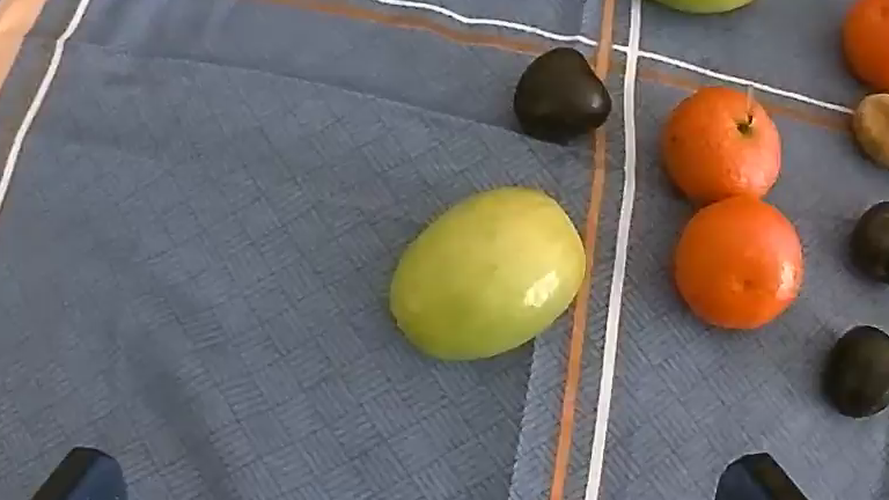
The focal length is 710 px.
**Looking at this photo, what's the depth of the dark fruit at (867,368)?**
16.7 cm

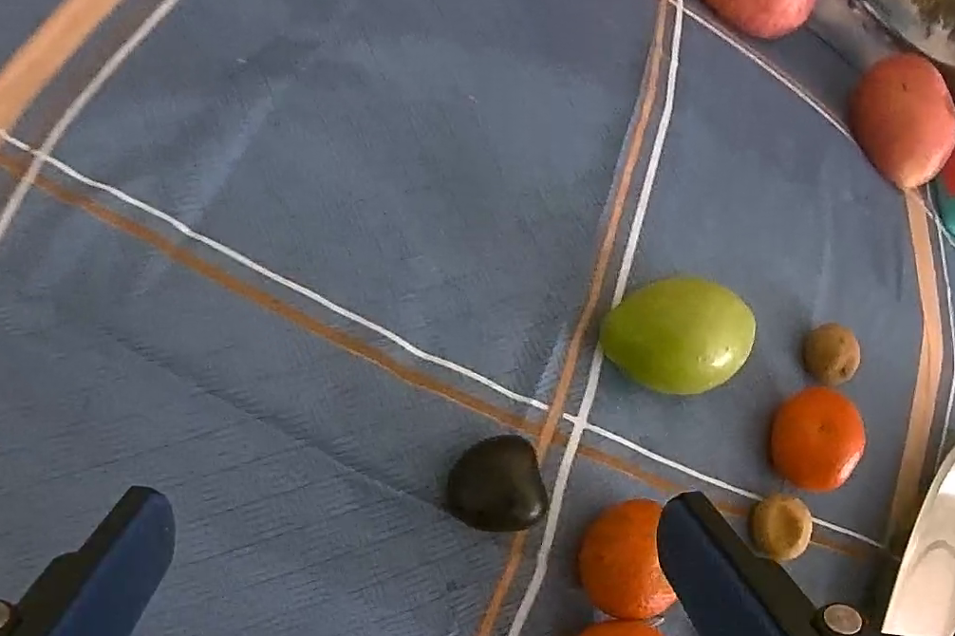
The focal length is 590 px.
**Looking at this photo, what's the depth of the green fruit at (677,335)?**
15.9 cm

